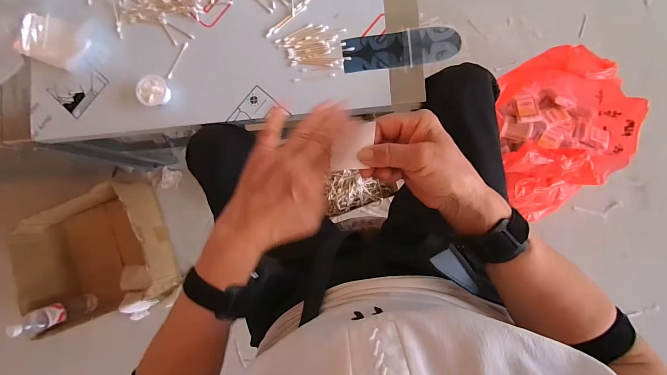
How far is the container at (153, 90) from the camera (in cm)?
54.1
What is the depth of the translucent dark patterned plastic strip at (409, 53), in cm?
51.7
